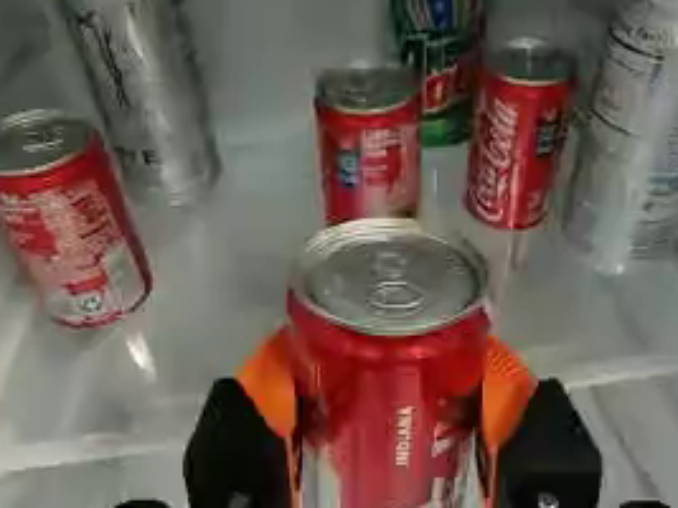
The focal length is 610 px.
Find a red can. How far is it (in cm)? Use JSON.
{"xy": [41, 168], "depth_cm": 26.4}
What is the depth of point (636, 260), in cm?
34.1
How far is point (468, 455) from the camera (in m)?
0.172
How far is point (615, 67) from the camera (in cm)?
28.5
